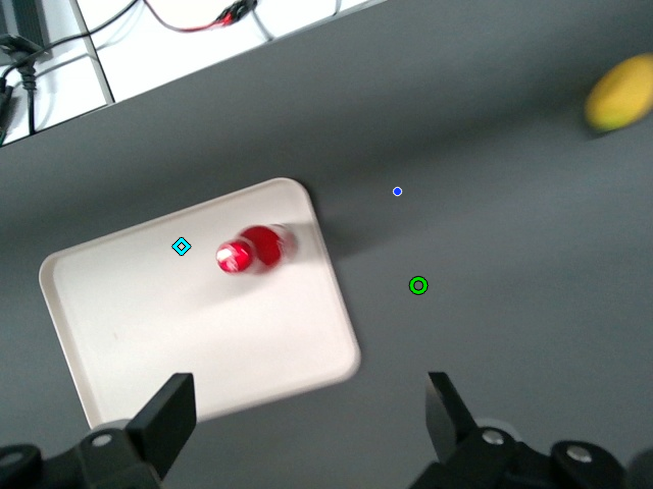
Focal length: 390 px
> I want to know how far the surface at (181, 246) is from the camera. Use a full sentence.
The estimated depth of the surface at (181, 246) from the camera is 502 millimeters.
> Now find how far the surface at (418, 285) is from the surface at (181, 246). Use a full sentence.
distance from the surface at (181, 246) to the surface at (418, 285) is roughly 306 millimeters
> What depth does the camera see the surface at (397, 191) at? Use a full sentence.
Along the camera's viewing axis, the surface at (397, 191) is 487 millimeters out.
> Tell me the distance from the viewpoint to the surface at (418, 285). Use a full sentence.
The surface at (418, 285) lies at roughly 493 millimeters from the camera.
